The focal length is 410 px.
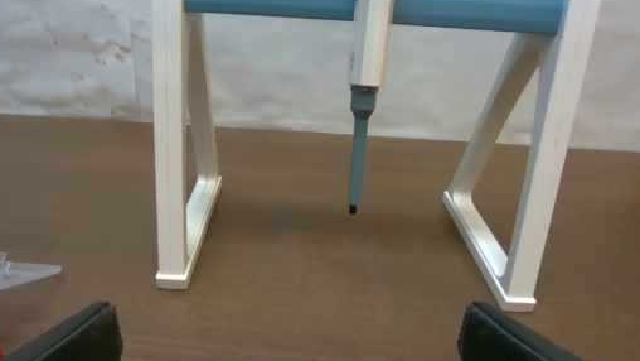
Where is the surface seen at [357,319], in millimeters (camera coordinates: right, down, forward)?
(28, 108, 323)

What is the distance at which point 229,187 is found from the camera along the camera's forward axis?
0.472 m

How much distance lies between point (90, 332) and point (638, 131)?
790 mm

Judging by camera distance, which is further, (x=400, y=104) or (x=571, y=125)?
(x=400, y=104)

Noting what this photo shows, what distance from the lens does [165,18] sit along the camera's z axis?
26.2cm

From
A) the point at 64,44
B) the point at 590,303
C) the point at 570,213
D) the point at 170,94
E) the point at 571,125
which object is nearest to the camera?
the point at 170,94

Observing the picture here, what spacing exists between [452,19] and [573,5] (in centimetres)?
7.4

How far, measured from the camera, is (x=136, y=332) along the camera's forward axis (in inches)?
11.39

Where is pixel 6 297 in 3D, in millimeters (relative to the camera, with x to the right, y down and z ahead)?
(-244, 91, 302)

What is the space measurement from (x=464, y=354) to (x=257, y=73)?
0.544m

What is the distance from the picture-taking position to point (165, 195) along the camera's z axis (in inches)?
11.77

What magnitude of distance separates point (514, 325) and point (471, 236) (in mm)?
342

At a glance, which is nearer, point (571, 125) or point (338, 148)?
point (571, 125)

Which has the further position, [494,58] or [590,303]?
[494,58]

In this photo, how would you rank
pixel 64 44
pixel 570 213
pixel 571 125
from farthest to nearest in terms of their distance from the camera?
1. pixel 64 44
2. pixel 570 213
3. pixel 571 125

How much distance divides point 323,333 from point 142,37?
46.9 cm

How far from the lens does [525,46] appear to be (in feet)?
1.041

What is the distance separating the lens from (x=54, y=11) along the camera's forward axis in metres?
0.534

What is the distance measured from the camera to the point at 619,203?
1.707ft

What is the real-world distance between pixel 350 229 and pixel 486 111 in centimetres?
16.9

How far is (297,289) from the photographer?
34.4 centimetres

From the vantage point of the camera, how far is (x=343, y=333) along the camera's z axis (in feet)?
1.018

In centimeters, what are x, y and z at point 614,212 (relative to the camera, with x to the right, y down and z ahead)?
(33.9, 3.7, 50.1)
